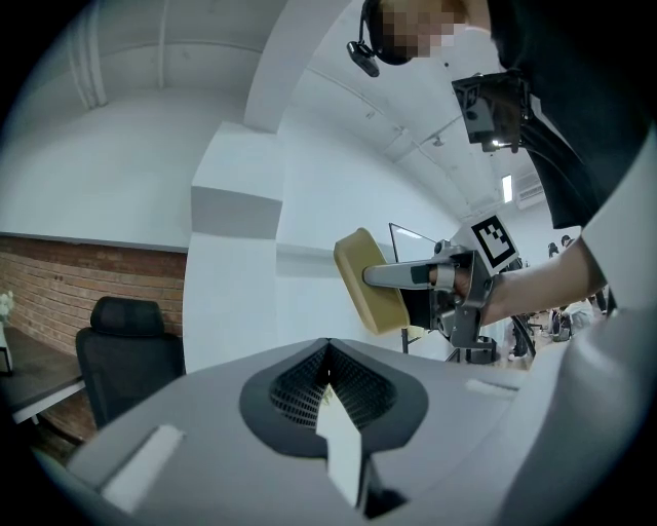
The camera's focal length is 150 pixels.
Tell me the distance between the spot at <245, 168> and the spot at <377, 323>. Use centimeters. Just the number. 82.0
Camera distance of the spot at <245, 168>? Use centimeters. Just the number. 61.7
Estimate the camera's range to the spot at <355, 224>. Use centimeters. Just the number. 117.8
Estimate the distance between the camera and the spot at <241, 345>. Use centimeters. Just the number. 57.9
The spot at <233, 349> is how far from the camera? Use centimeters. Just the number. 55.6
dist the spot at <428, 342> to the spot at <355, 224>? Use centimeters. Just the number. 153.8
